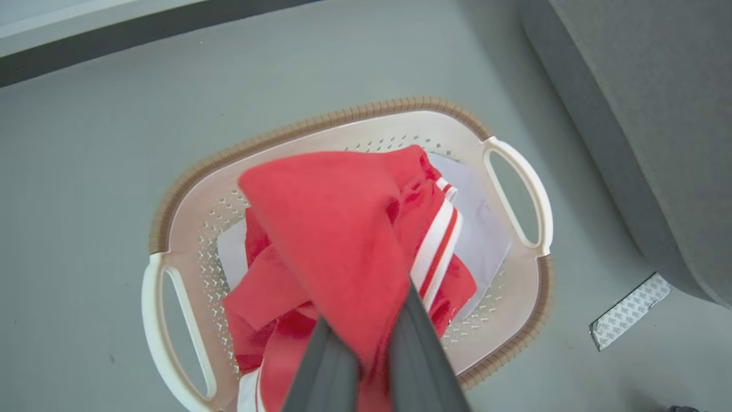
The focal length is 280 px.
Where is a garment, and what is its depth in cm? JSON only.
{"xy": [484, 242], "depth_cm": 29.1}
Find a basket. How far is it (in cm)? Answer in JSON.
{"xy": [374, 127], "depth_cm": 25.5}
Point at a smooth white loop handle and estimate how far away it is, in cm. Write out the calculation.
Position in the image: (496, 146)
Endpoints: (495, 137), (549, 250)
Span in pixels = sqrt((549 - 495)^2 + (250 - 137)^2) = 125 px
Actual span ≈ 10.7 cm
Depth = focal length * actual span / span in pixels = 280 * 10.7 / 125 = 24.0 cm
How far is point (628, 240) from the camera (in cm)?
43.2
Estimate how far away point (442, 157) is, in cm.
30.2
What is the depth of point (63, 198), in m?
0.31
